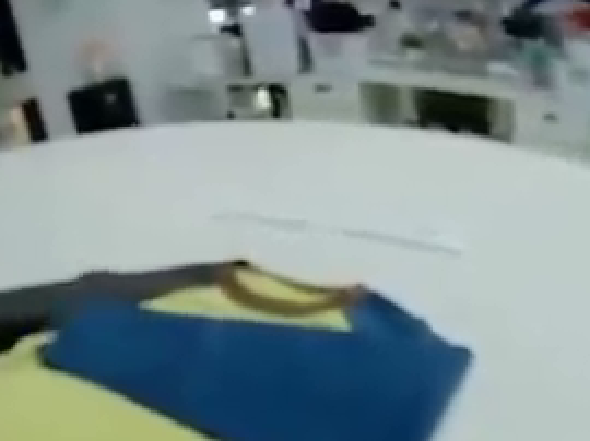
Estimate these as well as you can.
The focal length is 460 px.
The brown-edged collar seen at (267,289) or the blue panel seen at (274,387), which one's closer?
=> The blue panel.
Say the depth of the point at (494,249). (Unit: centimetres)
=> 45.3 cm.
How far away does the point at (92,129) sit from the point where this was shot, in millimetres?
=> 2600 mm.
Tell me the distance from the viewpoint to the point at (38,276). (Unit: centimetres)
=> 48.1 cm.
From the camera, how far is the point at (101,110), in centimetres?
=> 255.3 cm.
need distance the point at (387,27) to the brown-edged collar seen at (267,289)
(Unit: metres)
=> 4.781 m.
